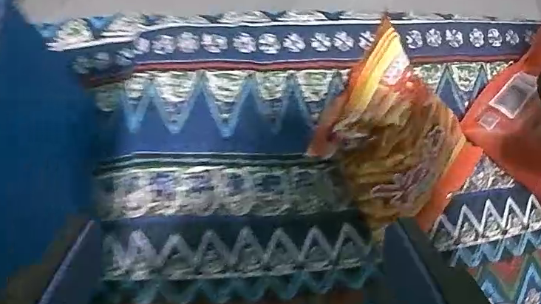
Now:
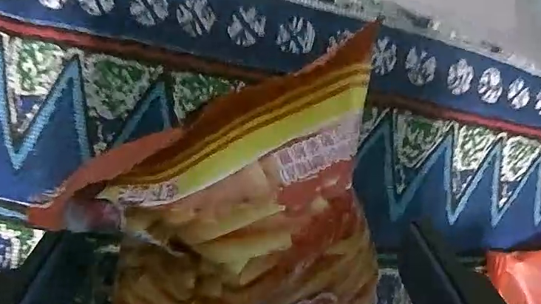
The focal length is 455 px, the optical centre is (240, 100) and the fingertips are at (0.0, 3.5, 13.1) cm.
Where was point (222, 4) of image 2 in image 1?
[353, 32]
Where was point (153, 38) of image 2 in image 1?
[327, 56]
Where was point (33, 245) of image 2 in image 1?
[293, 174]
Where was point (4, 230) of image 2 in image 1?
[275, 171]
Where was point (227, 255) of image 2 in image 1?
[392, 118]
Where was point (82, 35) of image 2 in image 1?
[293, 62]
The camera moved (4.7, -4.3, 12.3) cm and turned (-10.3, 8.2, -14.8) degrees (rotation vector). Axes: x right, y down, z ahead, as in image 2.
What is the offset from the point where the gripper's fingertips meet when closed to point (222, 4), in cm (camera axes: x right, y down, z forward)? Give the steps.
Match in image 1: (353, 32)
Lens distortion: too large to triangulate
Estimated depth ≈ 12.6 cm
Right of the camera = (x − centre x) × depth / focal length = (222 − 240) × 12.6 / 455 = -0.5 cm
Down from the camera = (y − centre y) × depth / focal length = (4 − 100) × 12.6 / 455 = -2.7 cm
From the fingertips = (right, down, depth) − fingertips = (-0.5, -2.7, 12.6) − (0.0, 3.5, 13.1) = (-0.5, -6.2, -0.5) cm
Between the fingers? no
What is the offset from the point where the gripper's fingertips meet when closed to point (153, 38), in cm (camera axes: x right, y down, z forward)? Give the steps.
Match in image 1: (327, 56)
Lens distortion: small
With the camera's turn undone = (327, 56) rotated by (10.3, -8.2, 14.8) degrees = (282, -11)
Disparity in x = 282 − 153 = 129 px
Pixels from centre = 282 − 240 = 42 px
Depth = (focal length × move right − pixels from centre × move ahead) / disparity = (455 × 4.7 − 42 × 12.3) / 129 = (2138.5 − 516.6) / 129 = 1621.9 / 129 = 12.6 cm
Right of the camera = (x − centre x) × depth / focal length = (153 − 240) × 12.6 / 455 = -2.4 cm
Down from the camera = (y − centre y) × depth / focal length = (38 − 100) × 12.6 / 455 = -1.7 cm
From the fingertips = (right, down, depth) − fingertips = (-2.4, -1.7, 12.6) − (0.0, 3.5, 13.1) = (-2.4, -5.2, -0.5) cm
Between the fingers? no
